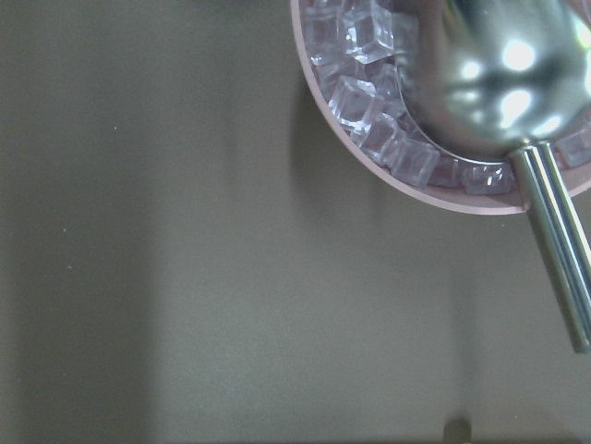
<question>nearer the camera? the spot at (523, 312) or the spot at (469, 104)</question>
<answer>The spot at (469, 104)</answer>
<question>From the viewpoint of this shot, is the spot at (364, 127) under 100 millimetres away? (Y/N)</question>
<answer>N</answer>
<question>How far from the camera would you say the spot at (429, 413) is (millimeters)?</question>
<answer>About 322 millimetres</answer>
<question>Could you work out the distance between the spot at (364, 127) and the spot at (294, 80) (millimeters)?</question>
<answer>About 84 millimetres</answer>
